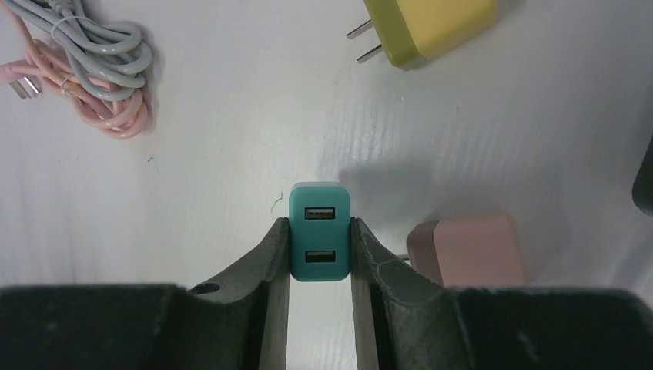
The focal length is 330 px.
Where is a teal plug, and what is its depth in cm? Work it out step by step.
Position in the image: (320, 202)
Endpoints: (319, 182), (319, 280)
Span in pixels = 280 - 182 = 98 px
True span ≈ 4.0 cm
Depth = focal length * true span / span in pixels = 330 * 4.0 / 98 = 13.5 cm
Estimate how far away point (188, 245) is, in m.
0.28
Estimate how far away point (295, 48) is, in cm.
19.6
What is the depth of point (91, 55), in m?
0.25
